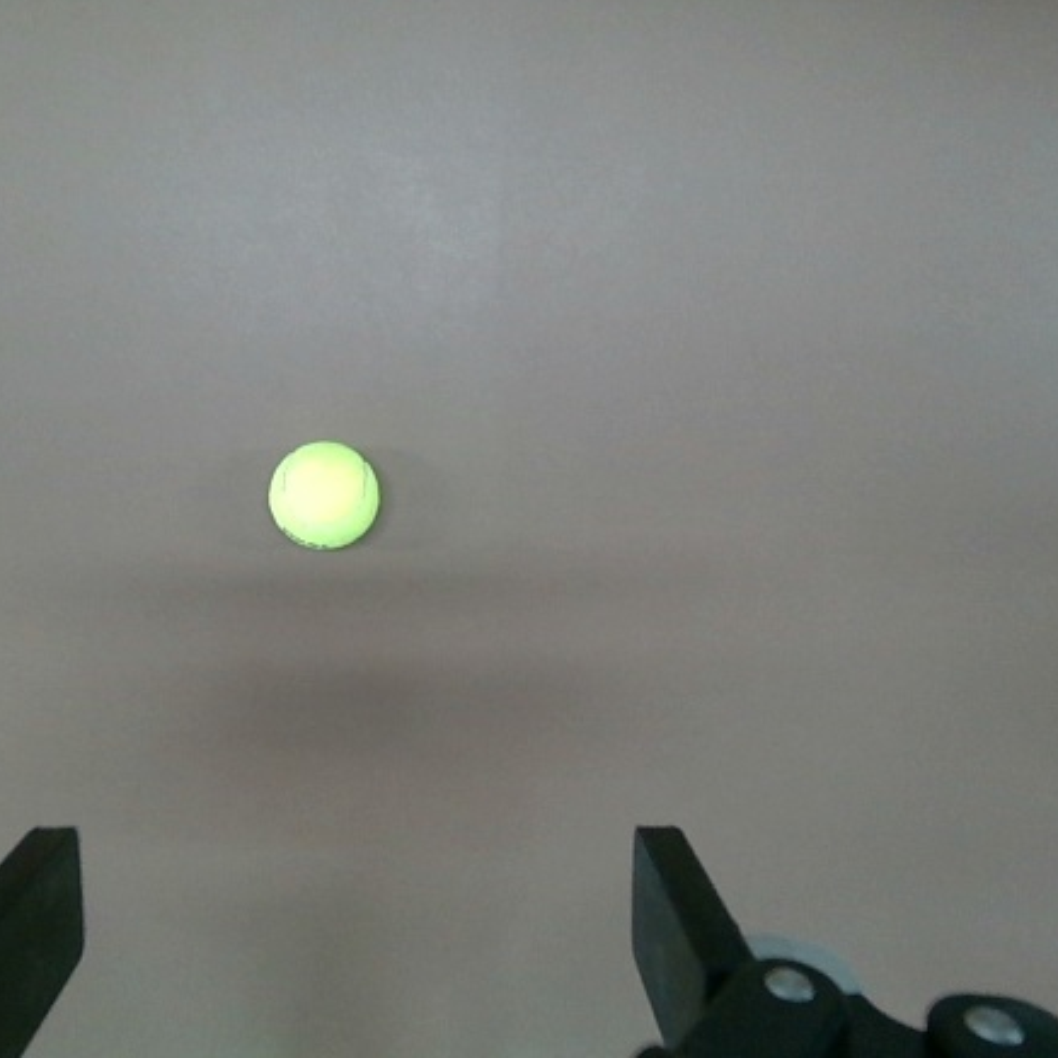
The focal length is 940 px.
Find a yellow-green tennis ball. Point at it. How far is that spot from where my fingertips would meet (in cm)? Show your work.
Where the fingertips would meet: at (360, 842), depth ≈ 16.4 cm
Yellow-green tennis ball: at (323, 499), depth ≈ 56.0 cm
Forward = object depth − fingertip depth = 56.0 − 16.4 = 39.6 cm
Right of the fingertips ≈ -4.7 cm
Down from the fingertips ≈ -5.5 cm
Distance = √(forward² + right² + down²) = √(39.6² + (-4.7)² + (-5.5)²) = 40.3 cm
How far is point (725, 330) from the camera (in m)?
0.596
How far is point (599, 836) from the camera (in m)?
0.641
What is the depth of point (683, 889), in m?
0.126
